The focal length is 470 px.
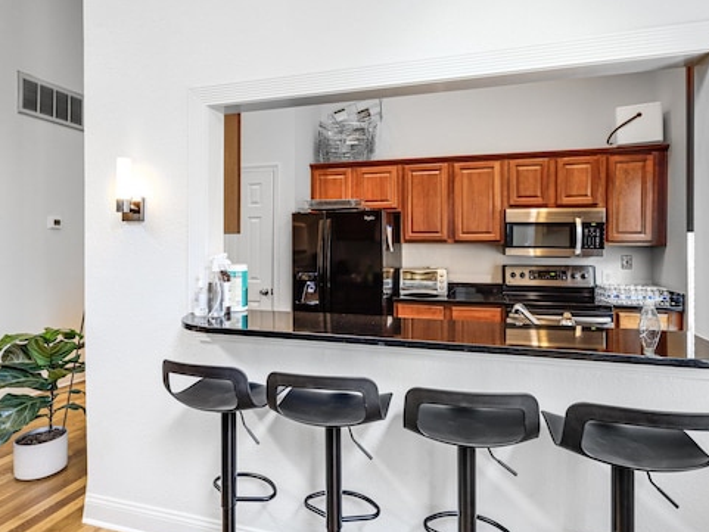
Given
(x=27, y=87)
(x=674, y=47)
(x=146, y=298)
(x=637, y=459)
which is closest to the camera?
(x=637, y=459)

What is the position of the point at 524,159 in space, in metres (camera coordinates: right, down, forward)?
(1.47, -0.93, 4.10)

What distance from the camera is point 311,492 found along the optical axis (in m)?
1.97

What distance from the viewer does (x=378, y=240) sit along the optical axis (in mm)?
3918

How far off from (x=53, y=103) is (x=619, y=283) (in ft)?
17.4

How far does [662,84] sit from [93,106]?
429cm

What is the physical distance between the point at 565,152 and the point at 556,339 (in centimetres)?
288

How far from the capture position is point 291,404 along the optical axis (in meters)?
1.60

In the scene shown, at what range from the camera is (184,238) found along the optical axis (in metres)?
2.07

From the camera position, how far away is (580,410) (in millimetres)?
1282

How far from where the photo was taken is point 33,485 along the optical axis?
261cm

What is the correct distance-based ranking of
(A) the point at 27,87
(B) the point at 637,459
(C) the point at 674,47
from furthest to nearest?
(A) the point at 27,87, (C) the point at 674,47, (B) the point at 637,459

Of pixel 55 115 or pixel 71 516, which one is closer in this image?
pixel 71 516

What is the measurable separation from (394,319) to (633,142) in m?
2.97

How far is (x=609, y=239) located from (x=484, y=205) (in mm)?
1041

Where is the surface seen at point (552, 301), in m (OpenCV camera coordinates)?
(1.72, 0.31, 4.17)

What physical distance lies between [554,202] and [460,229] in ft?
2.67

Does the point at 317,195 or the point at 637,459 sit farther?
the point at 317,195

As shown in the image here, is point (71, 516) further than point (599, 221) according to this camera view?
No

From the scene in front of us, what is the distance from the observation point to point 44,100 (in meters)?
4.04

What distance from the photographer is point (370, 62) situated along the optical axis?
183 centimetres

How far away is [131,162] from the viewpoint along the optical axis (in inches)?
83.6

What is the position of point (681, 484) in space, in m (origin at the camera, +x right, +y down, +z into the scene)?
(1.08, 0.72, 1.60)
